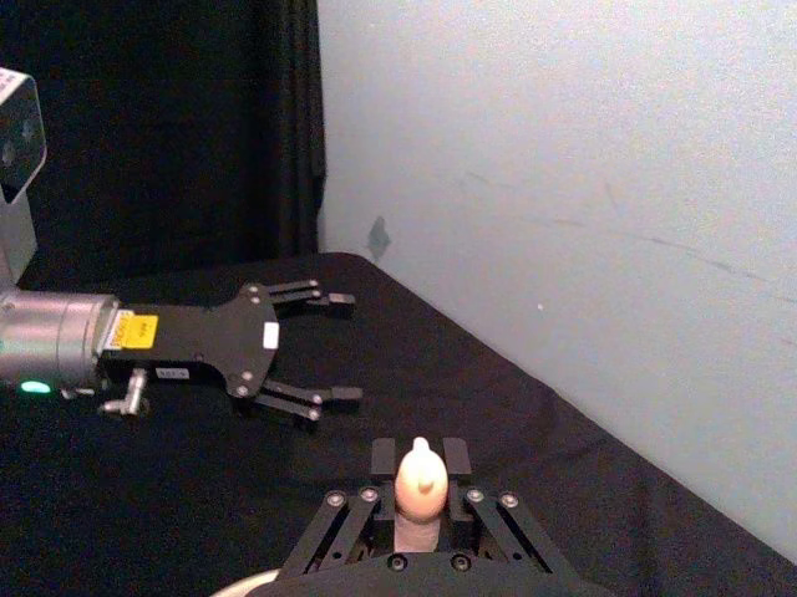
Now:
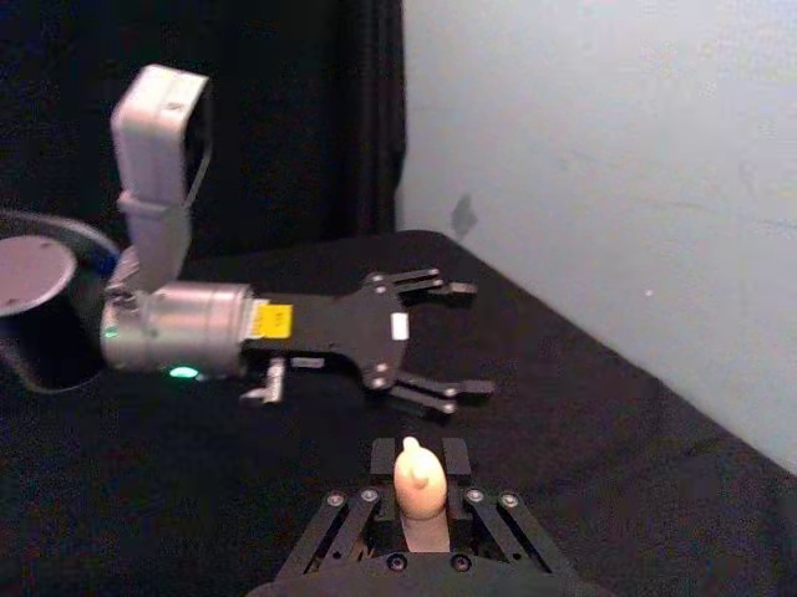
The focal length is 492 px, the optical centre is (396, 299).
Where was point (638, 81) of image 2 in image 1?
[521, 109]
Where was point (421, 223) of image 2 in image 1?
[342, 246]
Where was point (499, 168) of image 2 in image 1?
[409, 190]
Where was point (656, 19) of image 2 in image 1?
[533, 53]
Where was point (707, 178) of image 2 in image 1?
[582, 197]
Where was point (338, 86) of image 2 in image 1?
[257, 109]
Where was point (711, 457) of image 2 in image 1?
[593, 457]
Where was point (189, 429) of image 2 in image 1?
[68, 452]
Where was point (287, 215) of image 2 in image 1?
[205, 237]
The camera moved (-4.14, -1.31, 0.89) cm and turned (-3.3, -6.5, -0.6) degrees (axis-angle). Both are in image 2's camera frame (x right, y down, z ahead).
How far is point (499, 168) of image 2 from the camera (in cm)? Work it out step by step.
Match in image 1: (409, 190)
Lens distortion: small
Corrected for the turn = (409, 190) rotated by (3.3, 6.5, 0.6) degrees = (467, 159)
Shift in x = 467 − 499 = -32 px
Pixels from centre = 467 − 396 = 71 px
Depth = (focal length × move right − pixels from centre × move ahead) / shift = (492 × (-4.14) − 71 × 0.89) / (-32) = (-2036.88 − 63.19) / (-32) = -2100.07 / (-32) = 65.6 cm
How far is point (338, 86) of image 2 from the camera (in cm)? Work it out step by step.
Match in image 1: (257, 109)
Lens distortion: small
Corrected for the turn = (257, 109) rotated by (3.3, 6.5, 0.6) degrees = (315, 80)
Shift in x = 315 − 338 = -23 px
Pixels from centre = 315 − 396 = -81 px
Depth = (focal length × move right − pixels from centre × move ahead) / shift = (492 × (-4.14) − (-81) × 0.89) / (-23) = (-2036.88 − (-72.09)) / (-23) = -1964.79 / (-23) = 85.4 cm
